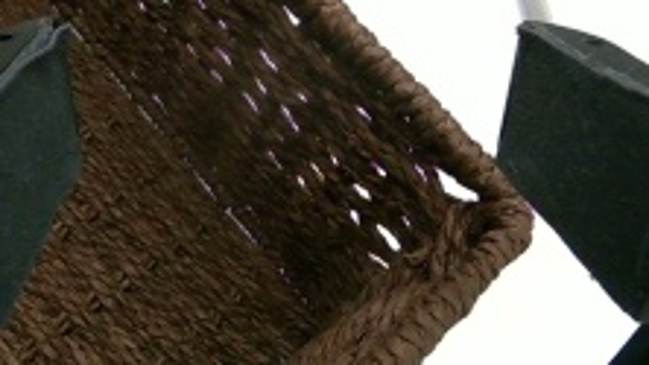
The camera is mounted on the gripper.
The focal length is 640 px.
<question>Can you tell if the brown woven basket near x=337, y=62 is more than 30 cm away from the camera? (Y/N)</question>
<answer>N</answer>
<question>From this vantage point, how far off is the surface at x=194, y=30, in cm? Number only.</question>
<answer>17.7</answer>
<question>From where the camera is, is the surface at x=600, y=322 the more distant one compared to the surface at x=428, y=4? (Y/N)</question>
<answer>N</answer>
<question>What depth would a depth sensor at the camera report for the surface at x=103, y=296, in cm? Number only.</question>
<answer>20.5</answer>
<question>How far does the camera sit from the surface at x=232, y=310, in cm? Number only.</question>
<answer>21.7</answer>
<question>The surface at x=439, y=357 and the brown woven basket near x=337, y=62: distance, in cm? Number only.</question>
<answer>13.9</answer>
<question>hey which is further back, the surface at x=439, y=357 or the surface at x=33, y=293</question>
<answer>surface at x=439, y=357</answer>
